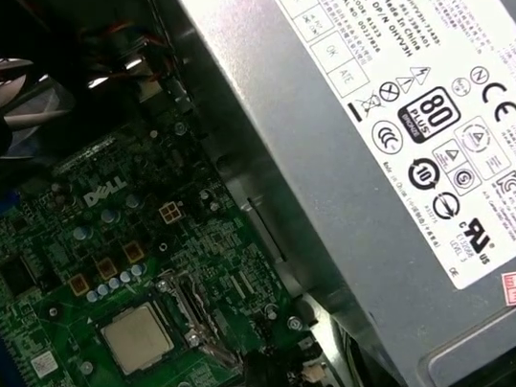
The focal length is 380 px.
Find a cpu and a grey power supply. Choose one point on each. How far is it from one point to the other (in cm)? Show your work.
Cpu: pixel (133, 337), depth ≈ 21.6 cm
Grey power supply: pixel (387, 163), depth ≈ 8.2 cm
Difference across the image ≈ 12.4 cm
Depth difference = 21.6 − 8.2 = 13.4 cm
Total distance = √(difference across the image² + depth difference²) = √(12.4² + 13.4²) = 18.3 cm
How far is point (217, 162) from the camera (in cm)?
22.9
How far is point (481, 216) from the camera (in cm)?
8.2
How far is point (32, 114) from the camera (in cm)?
14.8
